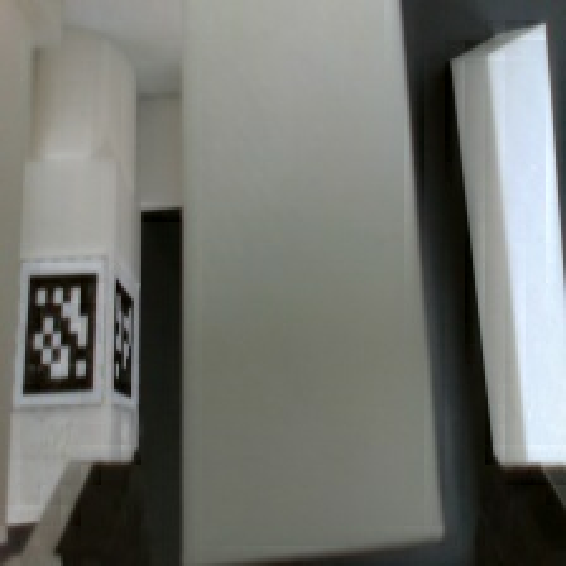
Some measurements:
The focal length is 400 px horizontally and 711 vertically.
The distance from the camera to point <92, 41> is 14 centimetres.
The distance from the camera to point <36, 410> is 12 centimetres.
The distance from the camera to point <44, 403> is 12 centimetres.
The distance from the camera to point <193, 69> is 6 centimetres.
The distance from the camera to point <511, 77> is 14 centimetres.
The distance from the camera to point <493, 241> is 15 centimetres.
